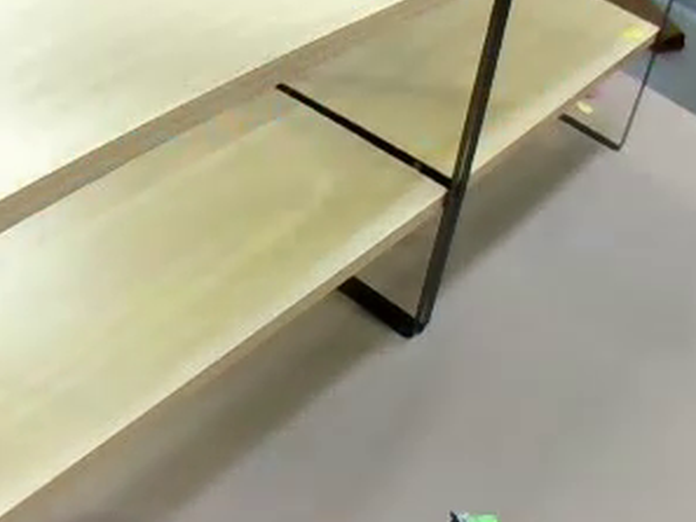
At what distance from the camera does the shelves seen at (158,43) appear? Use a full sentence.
The image puts the shelves seen at (158,43) at a depth of 0.360 m.

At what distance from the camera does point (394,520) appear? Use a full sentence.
The image puts point (394,520) at a depth of 0.588 m.

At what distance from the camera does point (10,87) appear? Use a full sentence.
The image puts point (10,87) at a depth of 0.325 m.

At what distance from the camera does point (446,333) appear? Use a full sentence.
The image puts point (446,333) at a depth of 0.720 m.

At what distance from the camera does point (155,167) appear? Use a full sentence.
The image puts point (155,167) at a depth of 0.583 m.

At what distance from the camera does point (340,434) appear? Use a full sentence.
The image puts point (340,434) at a depth of 0.634 m.

